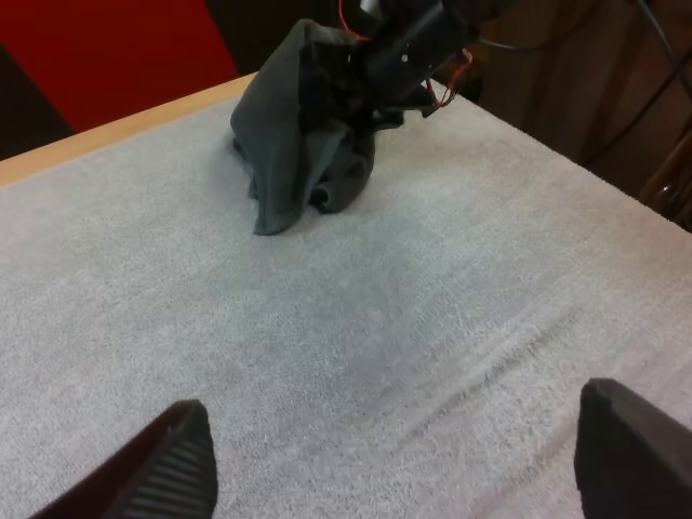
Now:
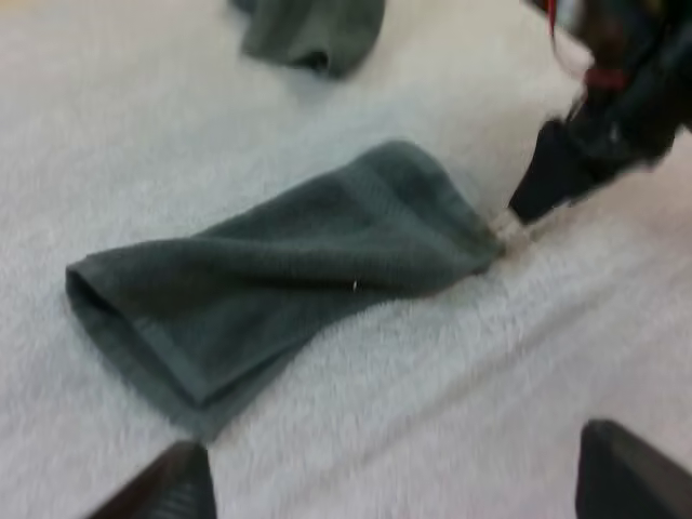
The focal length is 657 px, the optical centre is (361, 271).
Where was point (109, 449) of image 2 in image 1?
out of view
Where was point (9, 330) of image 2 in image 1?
out of view
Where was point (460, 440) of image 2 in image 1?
out of view
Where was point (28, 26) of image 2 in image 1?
[58, 226]
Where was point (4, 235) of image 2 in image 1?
[40, 425]
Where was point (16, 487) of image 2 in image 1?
out of view
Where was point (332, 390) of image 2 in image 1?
out of view
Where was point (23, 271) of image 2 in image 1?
[58, 460]
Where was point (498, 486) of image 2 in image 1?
out of view
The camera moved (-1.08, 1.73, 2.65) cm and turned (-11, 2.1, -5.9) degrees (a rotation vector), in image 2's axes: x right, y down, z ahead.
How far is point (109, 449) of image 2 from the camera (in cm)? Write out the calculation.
Same point in image 1: out of view, so can't triangulate
Estimated depth ~ 37.0 cm
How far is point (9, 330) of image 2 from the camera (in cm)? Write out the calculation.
Same point in image 1: out of view, so can't triangulate
Estimated depth ~ 39.3 cm
